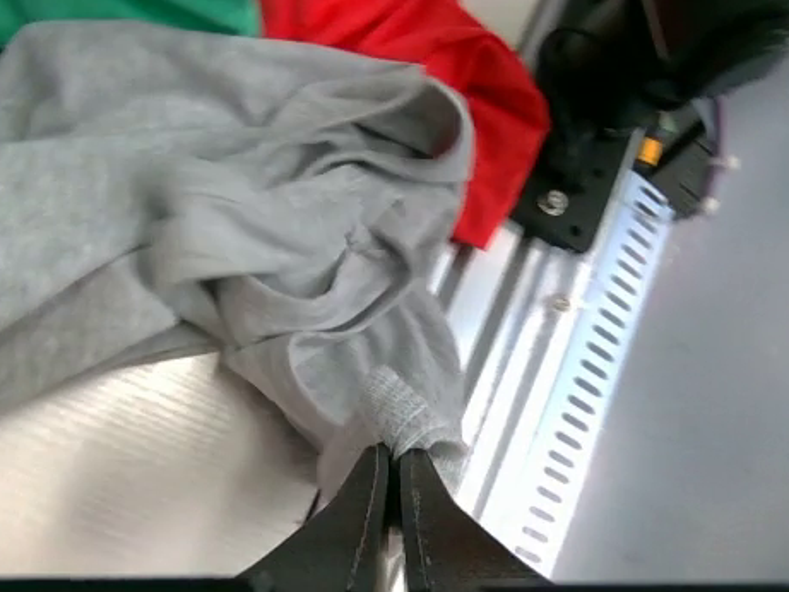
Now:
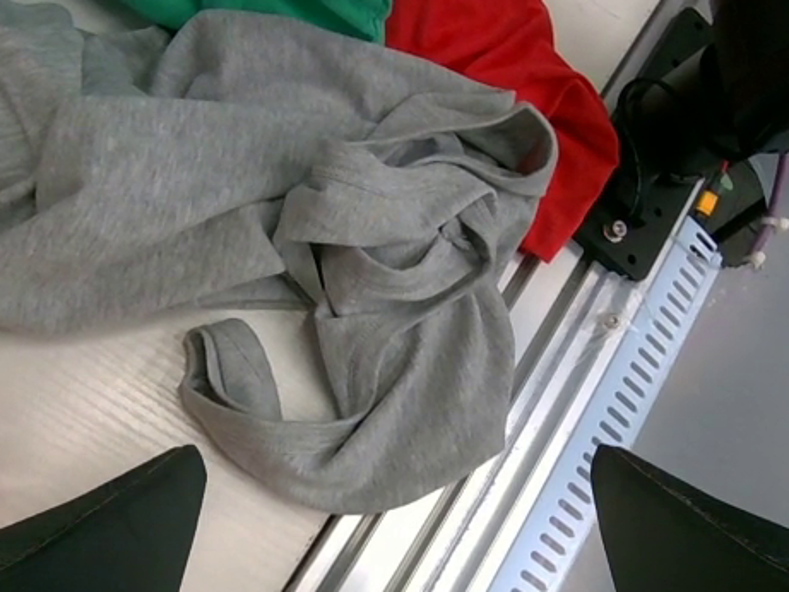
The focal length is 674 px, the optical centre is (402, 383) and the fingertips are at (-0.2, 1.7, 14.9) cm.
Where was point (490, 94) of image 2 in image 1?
[390, 72]
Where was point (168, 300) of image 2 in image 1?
[45, 381]
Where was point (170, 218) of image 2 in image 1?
[22, 291]
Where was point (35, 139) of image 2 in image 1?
out of view
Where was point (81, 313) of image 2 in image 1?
out of view
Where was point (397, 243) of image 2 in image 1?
[299, 267]
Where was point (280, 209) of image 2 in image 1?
[154, 254]
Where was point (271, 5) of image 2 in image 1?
[108, 9]
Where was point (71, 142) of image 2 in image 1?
out of view
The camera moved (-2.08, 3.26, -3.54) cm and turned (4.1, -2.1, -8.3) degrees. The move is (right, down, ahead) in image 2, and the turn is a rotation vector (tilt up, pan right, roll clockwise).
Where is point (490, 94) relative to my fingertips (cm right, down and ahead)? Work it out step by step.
Same point in image 1: (390, 72)
Lens distortion: small
Corrected for the turn = (390, 72) rotated by (-4.1, 2.1, 8.3) degrees = (455, 131)
Disparity in y = 131 − 94 = 37 px
Pixels from centre = 131 − 383 = -252 px
Depth = (focal length × move down − pixels from centre × move ahead) ÷ disparity = (674 × 3.26 − (-252) × (-3.54)) ÷ 37 = (2197.24 − 892.08) ÷ 37 = 1305.16 ÷ 37 = 35.3 cm
Right of the camera = (x − centre x) × depth ÷ focal length = (490 − 402) × 35.3 ÷ 674 = 4.6 cm
Down from the camera = (y − centre y) × depth ÷ focal length = (94 − 383) × 35.3 ÷ 674 = -15.1 cm
From the fingertips = (right, down, depth) − fingertips = (4.6, -15.1, 35.3) − (-0.2, 1.7, 14.9) = (4.8, -16.8, 20.4) cm
Between the fingers? no
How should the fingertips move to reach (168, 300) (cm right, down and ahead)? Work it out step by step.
Same point in image 1: (45, 381)
Lens distortion: small
Corrected for the turn = (45, 381) rotated by (-4.1, 2.1, 8.3) degrees = (77, 380)
Disparity in x = 77 − 168 = -91 px
Pixels from centre = 77 − 402 = -325 px
Depth = (focal length × move right − pixels from centre × move ahead) ÷ disparity = (674 × (-2.08) − (-325) × (-3.54)) ÷ (-91) = (-1401.92 − 1150.5) ÷ (-91) = -2552.42 ÷ (-91) = 28.0 cm
Right of the camera = (x − centre x) × depth ÷ focal length = (168 − 402) × 28.0 ÷ 674 = -9.7 cm
Down from the camera = (y − centre y) × depth ÷ focal length = (300 − 383) × 28.0 ÷ 674 = -3.4 cm
From the fingertips = (right, down, depth) − fingertips = (-9.7, -3.4, 28.0) − (-0.2, 1.7, 14.9) = (-9.5, -5.1, 13.1) cm
Between the fingers? no
